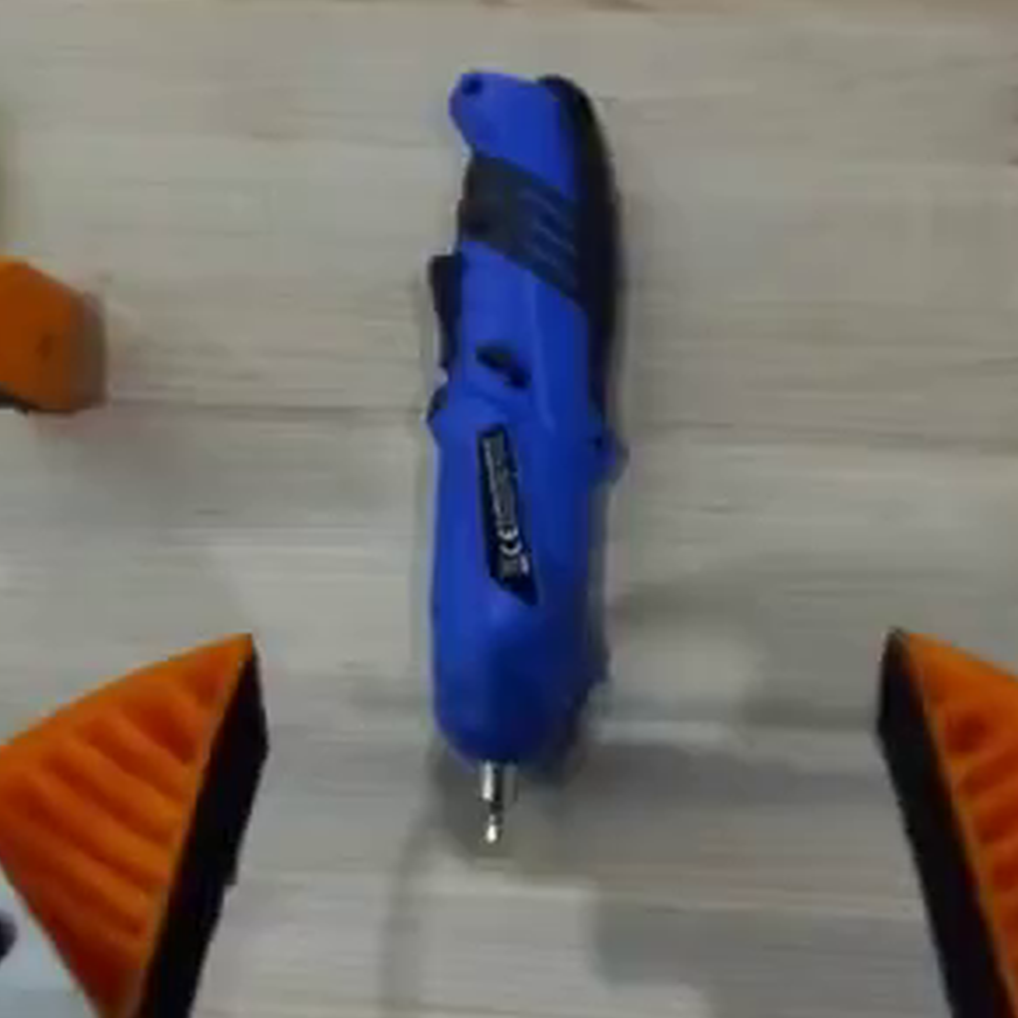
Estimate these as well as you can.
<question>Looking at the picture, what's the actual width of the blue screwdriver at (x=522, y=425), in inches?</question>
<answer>That'd be about 2.1 in.</answer>
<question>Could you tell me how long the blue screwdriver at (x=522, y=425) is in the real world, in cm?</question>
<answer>Roughly 20.0 cm.</answer>
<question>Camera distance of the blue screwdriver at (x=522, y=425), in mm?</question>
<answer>Estimated at 364 mm.</answer>
